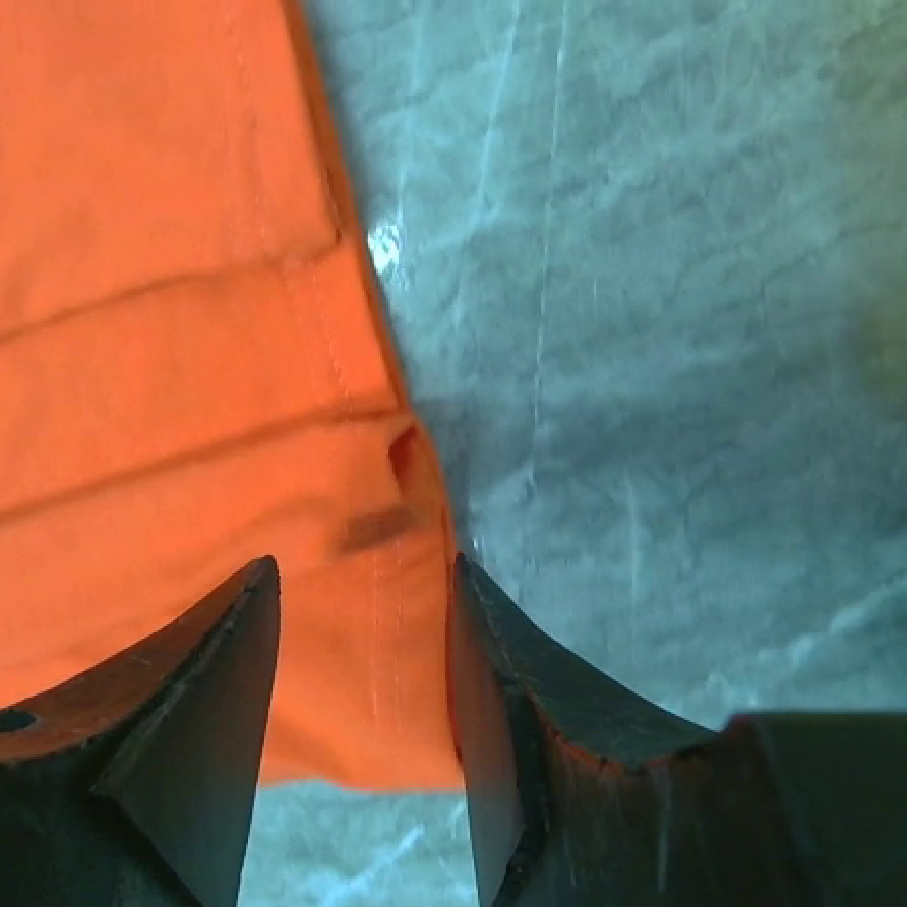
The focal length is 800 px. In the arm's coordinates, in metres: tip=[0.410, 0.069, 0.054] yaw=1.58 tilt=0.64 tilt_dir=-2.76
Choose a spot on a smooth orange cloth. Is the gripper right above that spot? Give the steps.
Smooth orange cloth: at (59, 365)
Going straight down, the gripper lands at: (410, 520)
Offset right in the image ≈ -0.089 m
Offset up in the image ≈ 0.032 m
Image right, in the arm's axes = (cos(yaw), sin(yaw)) = (cos(1.58), sin(1.58)) = (-0.009, 1.000)
Image up, in the arm's axes = (-sin(yaw), cos(yaw)) = (-1.000, -0.009)
Move = offset right × image right + offset up × image up = -0.089 × (-0.009, 1.000) + 0.032 × (-1.000, -0.009) = (-0.031, -0.089) m
Goal = tip + move = (0.410, 0.069) + (-0.031, -0.089) = (0.379, -0.020) m
Distance to move = √((-0.031)² + (-0.089)²) = 0.094 m
Lined up (within 0.02 m)? 0.094 ≥ 0.02, so no
